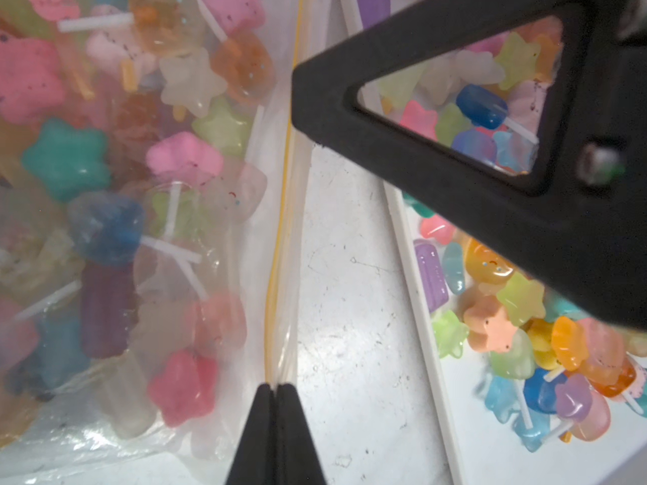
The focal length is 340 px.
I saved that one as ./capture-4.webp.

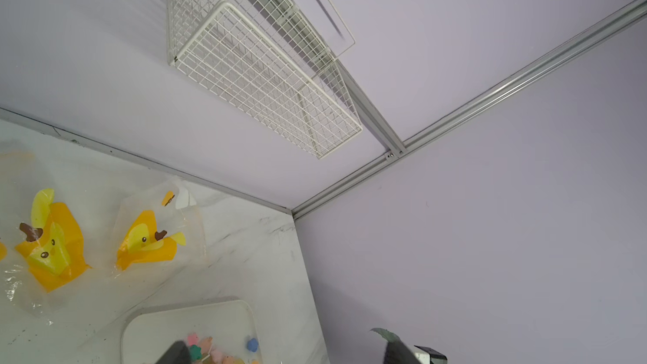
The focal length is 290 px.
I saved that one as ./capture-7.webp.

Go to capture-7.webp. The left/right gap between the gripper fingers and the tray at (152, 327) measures 21.8 cm left.
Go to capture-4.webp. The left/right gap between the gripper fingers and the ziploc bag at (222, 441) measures 2.2 cm left.
